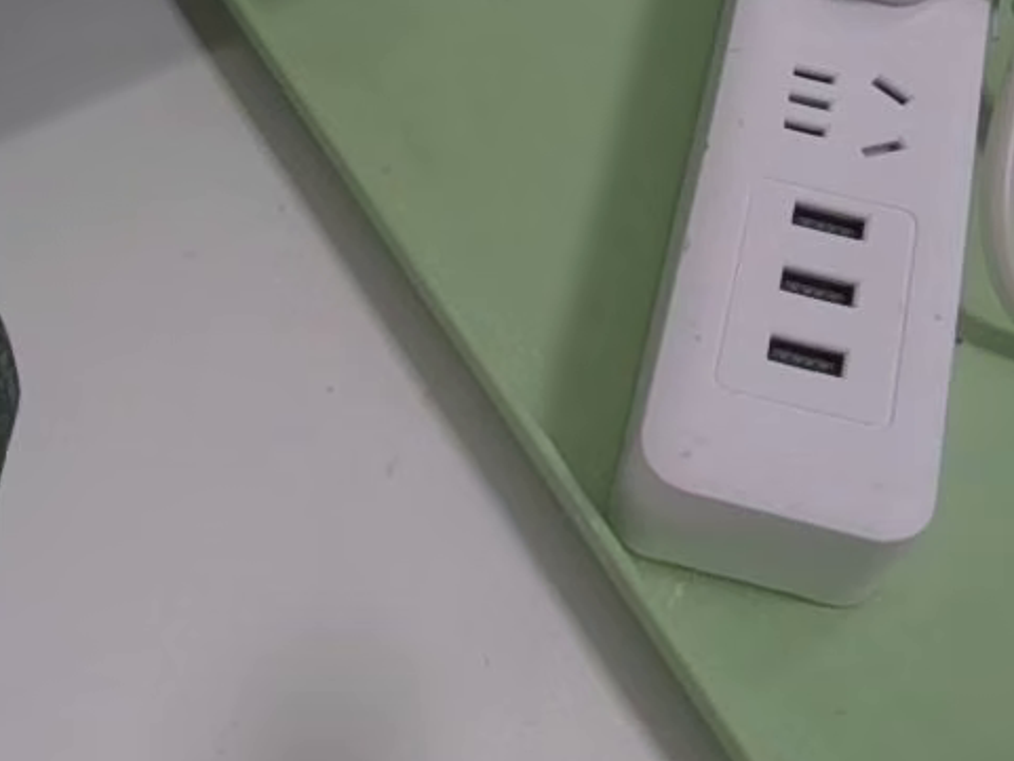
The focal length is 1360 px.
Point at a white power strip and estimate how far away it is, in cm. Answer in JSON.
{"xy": [791, 403], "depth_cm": 21.8}
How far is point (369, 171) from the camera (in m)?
0.28
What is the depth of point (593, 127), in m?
0.28
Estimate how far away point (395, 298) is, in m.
0.27
